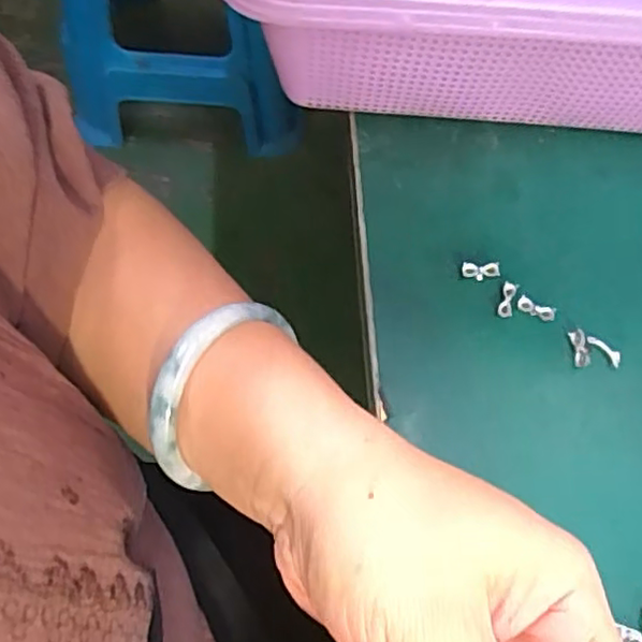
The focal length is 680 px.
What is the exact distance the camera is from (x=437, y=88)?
0.959 ft

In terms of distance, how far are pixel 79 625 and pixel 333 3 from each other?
8.17 inches

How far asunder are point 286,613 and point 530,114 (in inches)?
11.43

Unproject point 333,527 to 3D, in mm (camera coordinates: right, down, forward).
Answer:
(3, 52, 170)

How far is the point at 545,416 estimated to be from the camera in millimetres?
259

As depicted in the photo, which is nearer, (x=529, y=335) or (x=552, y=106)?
(x=529, y=335)

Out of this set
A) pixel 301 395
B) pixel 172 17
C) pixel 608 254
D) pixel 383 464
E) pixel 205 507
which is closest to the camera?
pixel 383 464

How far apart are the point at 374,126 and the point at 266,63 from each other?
0.787 meters

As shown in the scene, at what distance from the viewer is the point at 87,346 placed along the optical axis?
251 millimetres

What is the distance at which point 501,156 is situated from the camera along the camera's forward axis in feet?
1.035

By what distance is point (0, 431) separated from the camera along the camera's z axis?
0.606ft

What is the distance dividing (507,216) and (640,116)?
7.7cm

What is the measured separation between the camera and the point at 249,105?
44.90 inches

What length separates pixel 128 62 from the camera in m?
1.054

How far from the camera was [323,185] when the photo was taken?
4.145 ft

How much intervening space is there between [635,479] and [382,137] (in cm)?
17.9

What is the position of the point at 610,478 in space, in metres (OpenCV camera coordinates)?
(0.106, 0.058, 0.248)

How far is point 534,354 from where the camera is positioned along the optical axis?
26.9 centimetres

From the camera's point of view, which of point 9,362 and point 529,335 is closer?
point 9,362

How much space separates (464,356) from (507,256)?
0.053 metres

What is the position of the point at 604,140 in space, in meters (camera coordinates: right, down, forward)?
(0.136, -0.087, 0.325)

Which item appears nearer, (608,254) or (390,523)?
(390,523)

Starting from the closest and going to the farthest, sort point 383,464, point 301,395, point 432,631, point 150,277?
point 432,631 → point 383,464 → point 301,395 → point 150,277
